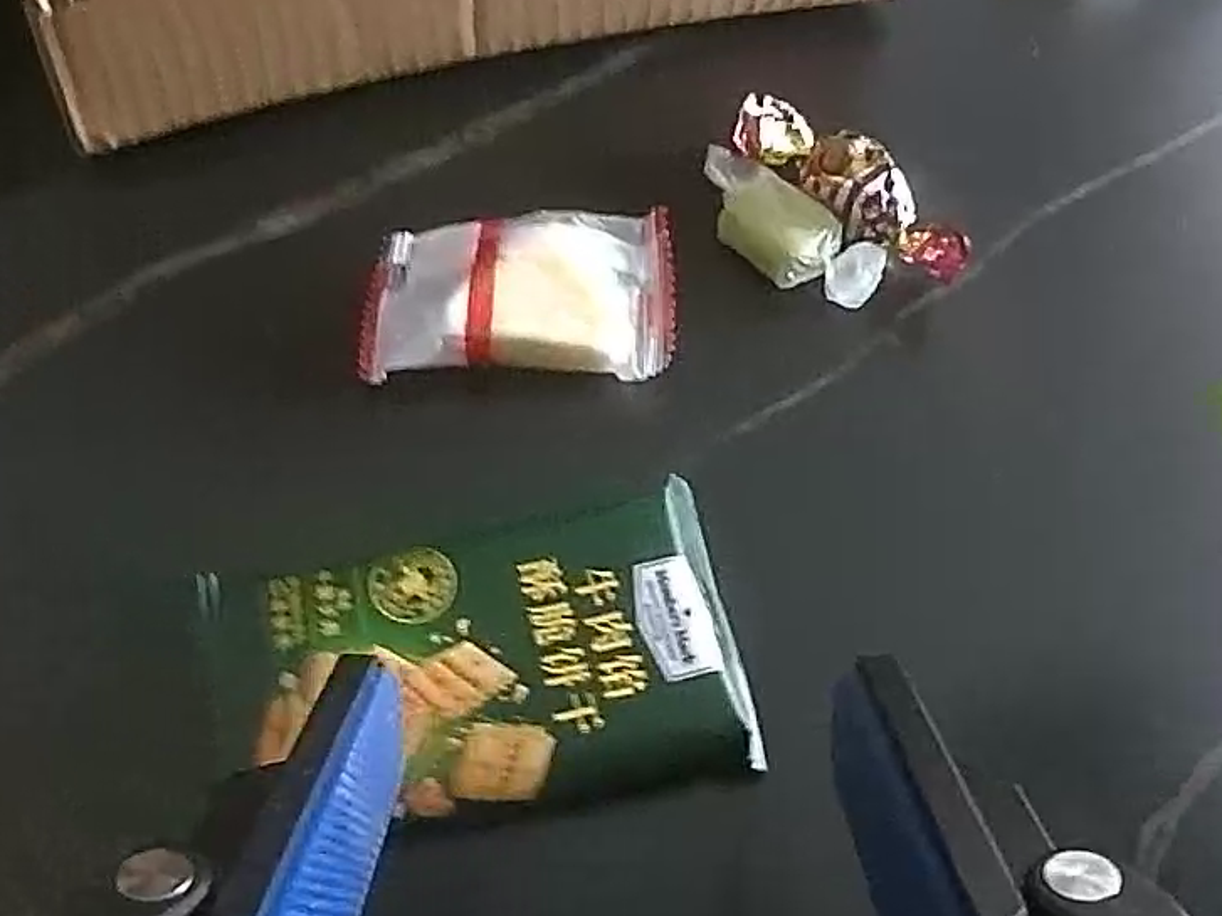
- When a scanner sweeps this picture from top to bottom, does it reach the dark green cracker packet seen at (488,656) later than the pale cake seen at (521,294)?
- Yes.
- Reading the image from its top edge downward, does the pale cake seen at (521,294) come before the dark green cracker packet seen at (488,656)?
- Yes.
